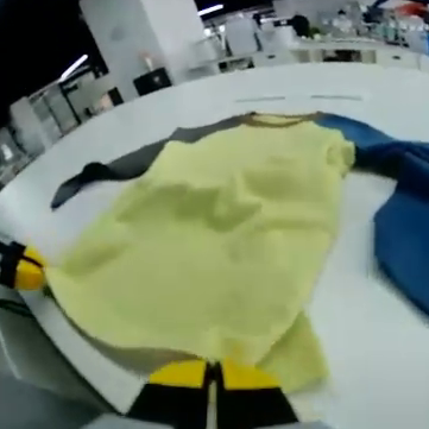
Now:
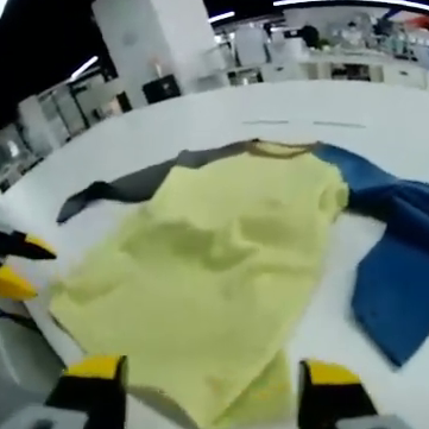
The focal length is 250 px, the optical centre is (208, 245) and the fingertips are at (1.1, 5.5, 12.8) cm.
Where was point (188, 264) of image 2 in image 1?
[190, 226]
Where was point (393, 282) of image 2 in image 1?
[413, 235]
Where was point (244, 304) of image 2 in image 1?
[255, 263]
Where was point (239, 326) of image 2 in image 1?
[252, 285]
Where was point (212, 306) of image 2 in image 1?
[219, 266]
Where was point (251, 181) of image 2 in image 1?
[250, 146]
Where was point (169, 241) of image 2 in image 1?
[169, 206]
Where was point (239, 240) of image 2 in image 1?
[244, 196]
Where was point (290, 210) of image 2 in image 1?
[297, 164]
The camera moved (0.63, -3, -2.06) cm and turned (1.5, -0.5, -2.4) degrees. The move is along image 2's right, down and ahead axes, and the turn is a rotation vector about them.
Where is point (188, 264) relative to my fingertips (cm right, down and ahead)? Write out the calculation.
Same point in image 1: (190, 226)
Lens distortion: small
Corrected for the turn = (190, 226) rotated by (-1.5, 0.5, 2.4) degrees = (193, 232)
Parallax in y = 232 - 264 = -32 px
Pixels from centre = 232 - 245 = -13 px
Depth = (focal length * move down - pixels from centre * move ahead) / parallax = (250 * (-3) - (-13) * (-2.06)) / (-32) = (-750 - 26.78) / (-32) = -776.78 / (-32) = 24.3 cm
Right of the camera = (x - centre x) * depth / focal length = (188 - 208) * 24.3 / 250 = -1.9 cm
Down from the camera = (y - centre y) * depth / focal length = (264 - 245) * 24.3 / 250 = 1.8 cm
Offset = (right, down, depth) - fingertips = (-1.9, 1.8, 24.3) - (1.1, 5.5, 12.8) = (-3.0, -3.7, 11.5) cm
If I closed now, would that point be between the fingertips? no
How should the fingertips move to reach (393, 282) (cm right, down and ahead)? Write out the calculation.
Same point in image 1: (413, 235)
Lens distortion: too large to triangulate
Depth by eye ≈ 16.4 cm
Right of the camera ≈ 15.4 cm
Down from the camera ≈ 3.1 cm
Offset = (right, down, depth) - fingertips = (15.4, 3.1, 16.4) - (1.1, 5.5, 12.8) = (14.3, -2.4, 3.6) cm
If I closed now, would that point be between the fingertips? no
